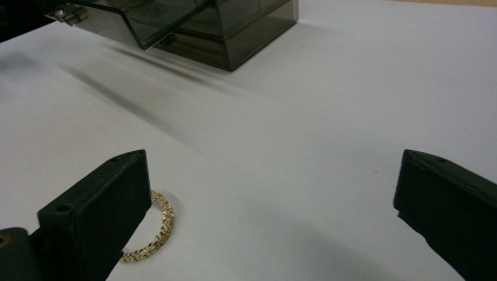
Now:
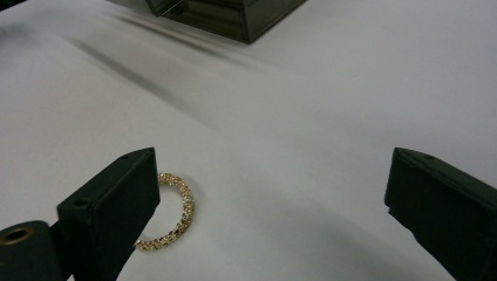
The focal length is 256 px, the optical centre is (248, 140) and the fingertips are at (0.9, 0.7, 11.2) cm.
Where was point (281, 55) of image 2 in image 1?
[260, 82]
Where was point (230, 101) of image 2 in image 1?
[212, 124]
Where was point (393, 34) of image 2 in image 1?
[362, 62]
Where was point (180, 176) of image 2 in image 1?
[162, 192]
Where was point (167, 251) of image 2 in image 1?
[146, 262]
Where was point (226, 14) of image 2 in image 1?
[210, 45]
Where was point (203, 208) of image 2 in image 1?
[182, 222]
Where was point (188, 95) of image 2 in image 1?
[173, 119]
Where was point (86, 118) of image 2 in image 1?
[77, 141]
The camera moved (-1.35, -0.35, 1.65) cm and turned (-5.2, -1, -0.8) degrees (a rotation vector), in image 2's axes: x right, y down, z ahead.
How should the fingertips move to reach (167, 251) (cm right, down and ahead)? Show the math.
Same point in image 1: (146, 262)
Lens distortion: small
With the camera's turn undone = (146, 262) rotated by (5.2, 1, 0.8) degrees = (153, 233)
Parallax in y = 233 - 251 = -18 px
Pixels from centre = 233 - 140 = 93 px
Depth = (focal length * move down - pixels from centre * move ahead) / parallax = (256 * (-0.35) - 93 * 1.65) / (-18) = (-89.6 - 153.45) / (-18) = -243.05 / (-18) = 13.5 cm
Right of the camera = (x - centre x) * depth / focal length = (167 - 248) * 13.5 / 256 = -4.3 cm
Down from the camera = (y - centre y) * depth / focal length = (251 - 140) * 13.5 / 256 = 5.9 cm
From the fingertips = (right, down, depth) - fingertips = (-4.3, 5.9, 13.5) - (0.9, 0.7, 11.2) = (-5.2, 5.2, 2.3) cm
If I closed now, would that point be between the fingertips? no
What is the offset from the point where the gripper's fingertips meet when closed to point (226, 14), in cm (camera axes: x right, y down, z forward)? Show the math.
Same point in image 1: (210, 45)
Lens distortion: small, but the parallax is too slight for a reliable depth
Depth by eye ≈ 24.1 cm
Right of the camera = (x - centre x) * depth / focal length = (226 - 248) * 24.1 / 256 = -2.1 cm
Down from the camera = (y - centre y) * depth / focal length = (14 - 140) * 24.1 / 256 = -11.9 cm
From the fingertips = (right, down, depth) - fingertips = (-2.1, -11.9, 24.1) - (0.9, 0.7, 11.2) = (-3.0, -12.6, 12.9) cm
If I closed now, would that point be between the fingertips? no
